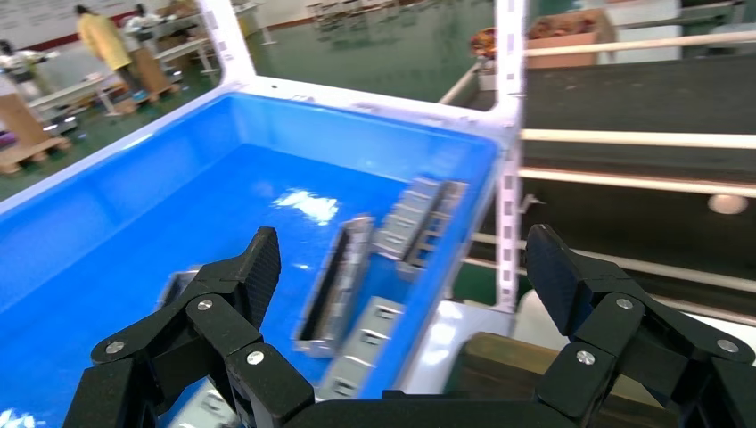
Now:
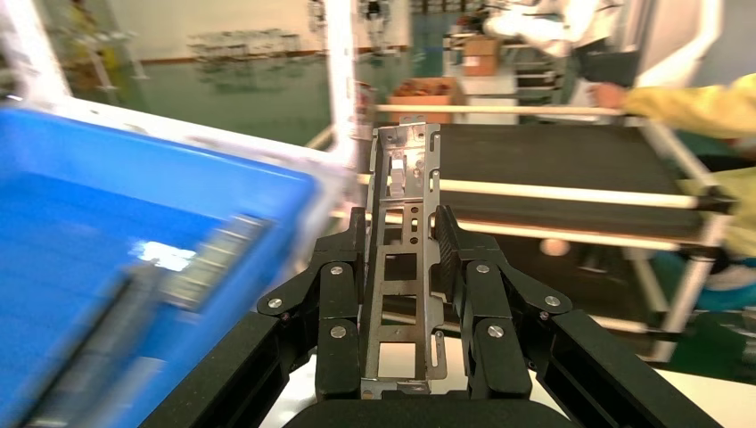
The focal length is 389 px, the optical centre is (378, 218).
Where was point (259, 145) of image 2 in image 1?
[418, 108]
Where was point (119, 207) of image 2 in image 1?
[314, 170]
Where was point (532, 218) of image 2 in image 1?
[701, 171]
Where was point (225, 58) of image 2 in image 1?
[340, 14]
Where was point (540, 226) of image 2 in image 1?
[714, 180]
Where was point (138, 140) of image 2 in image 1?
[329, 112]
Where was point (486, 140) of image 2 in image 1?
[639, 81]
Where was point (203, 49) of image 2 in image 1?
[320, 8]
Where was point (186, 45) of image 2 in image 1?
[305, 6]
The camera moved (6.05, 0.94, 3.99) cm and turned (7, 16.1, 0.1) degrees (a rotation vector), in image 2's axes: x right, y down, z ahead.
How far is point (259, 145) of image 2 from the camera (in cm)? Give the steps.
Match in image 1: (418, 108)
Lens distortion: small
With the camera's turn undone = (418, 108) rotated by (-7, -16.1, -0.1) degrees = (308, 157)
Disparity in x = 308 − 259 = 49 px
Pixels from centre = 308 − 378 = -70 px
Depth = (focal length × move right − pixels from centre × move ahead) ÷ disparity = (389 × 6.05 − (-70) × 3.99) ÷ 49 = (2353.45 − (-279.3)) ÷ 49 = 2632.75 ÷ 49 = 53.7 cm
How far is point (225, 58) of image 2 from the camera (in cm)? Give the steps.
Match in image 1: (340, 14)
Lens distortion: small
With the camera's turn undone = (340, 14) rotated by (-7, -16.1, -0.1) degrees = (229, 60)
Disparity in x = 229 − 225 = 4 px, too small to triangulate
Depth ≈ 515.1 cm
